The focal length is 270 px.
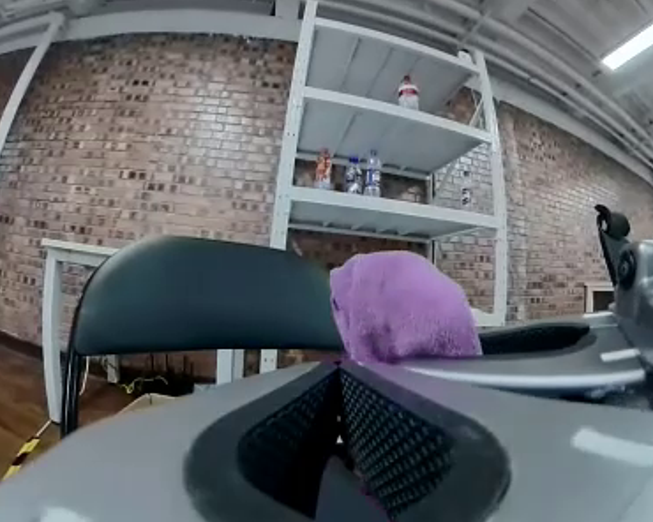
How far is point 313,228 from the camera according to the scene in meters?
1.508

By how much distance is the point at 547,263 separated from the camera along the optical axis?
1930 millimetres

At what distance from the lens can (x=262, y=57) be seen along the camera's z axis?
151.9 centimetres

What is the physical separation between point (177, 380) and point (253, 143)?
1453 millimetres

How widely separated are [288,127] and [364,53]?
2.300 ft

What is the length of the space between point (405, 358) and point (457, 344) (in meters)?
0.026

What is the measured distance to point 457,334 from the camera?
0.119 meters

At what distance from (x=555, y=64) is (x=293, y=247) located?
2.756 meters

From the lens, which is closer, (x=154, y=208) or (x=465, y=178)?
(x=465, y=178)

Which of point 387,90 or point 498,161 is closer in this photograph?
point 498,161

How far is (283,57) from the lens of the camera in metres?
1.548

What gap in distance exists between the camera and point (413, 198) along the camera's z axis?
1.673m

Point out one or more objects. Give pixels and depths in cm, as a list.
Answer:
- cloth (399, 307): 13.1 cm
- chair backrest (200, 291): 38.5 cm

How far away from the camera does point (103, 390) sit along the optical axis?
1130 millimetres

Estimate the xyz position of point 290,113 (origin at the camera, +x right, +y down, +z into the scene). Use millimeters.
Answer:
(-138, -549, 899)

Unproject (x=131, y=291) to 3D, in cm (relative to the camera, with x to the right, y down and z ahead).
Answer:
(-27.1, 4.8, 32.5)

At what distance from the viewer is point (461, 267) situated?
1723 mm

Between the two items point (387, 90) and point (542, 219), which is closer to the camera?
point (387, 90)
